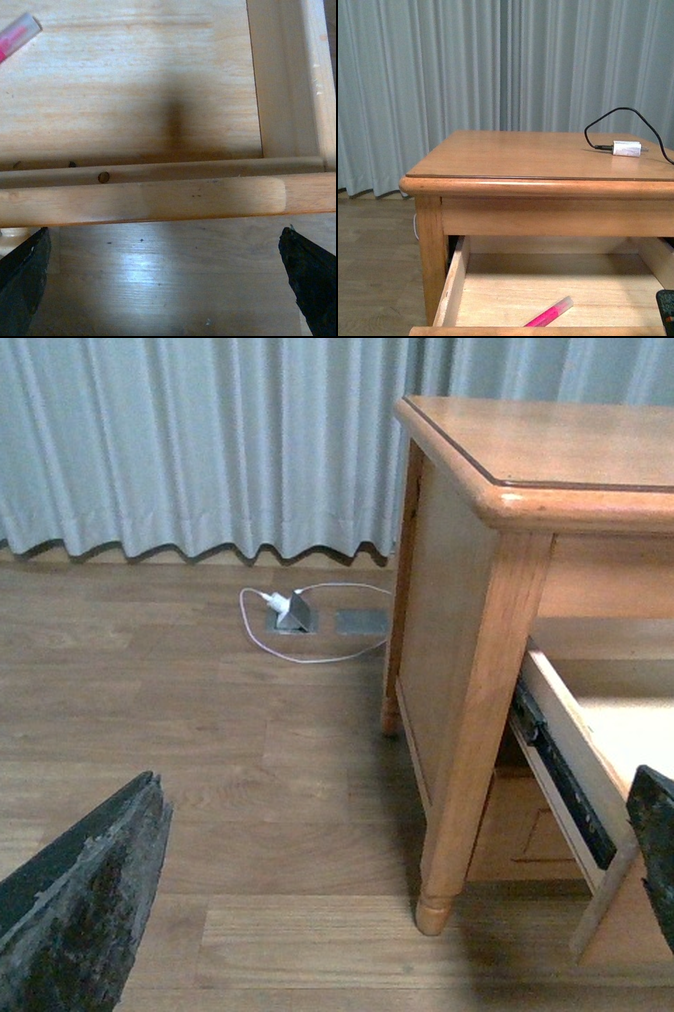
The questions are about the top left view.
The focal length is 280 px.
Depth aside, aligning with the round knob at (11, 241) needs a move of 81 mm left and 47 mm down.
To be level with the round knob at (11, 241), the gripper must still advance 43 mm.
